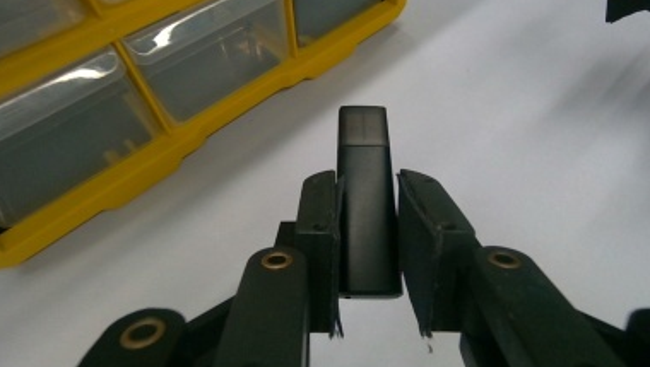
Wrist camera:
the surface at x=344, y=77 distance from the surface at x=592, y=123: 21.2 cm.
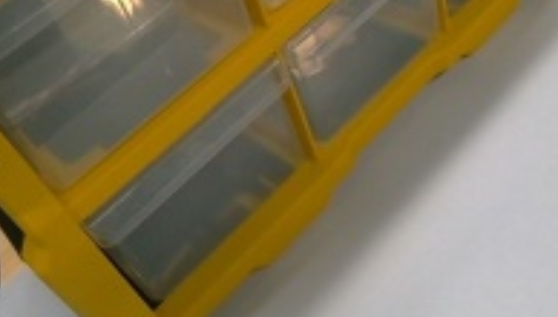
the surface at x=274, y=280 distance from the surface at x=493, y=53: 20.1 cm.
